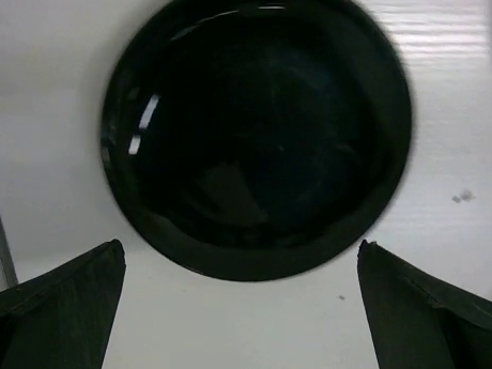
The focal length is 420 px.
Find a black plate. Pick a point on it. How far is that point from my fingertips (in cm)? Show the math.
Where the fingertips would meet: at (239, 251), depth ≈ 14.9 cm
Black plate: at (258, 108), depth ≈ 19.5 cm
Ahead = object depth - fingertip depth = 19.5 - 14.9 = 4.6 cm
Right of the fingertips ≈ 0.7 cm
Down from the fingertips ≈ -6.1 cm
Straight-line distance = √(ahead² + right² + down²) = √(4.6² + 0.7² + (-6.1)²) = 7.7 cm
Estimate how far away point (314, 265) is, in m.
0.23
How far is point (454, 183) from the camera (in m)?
0.24
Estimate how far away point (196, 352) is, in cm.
26.5
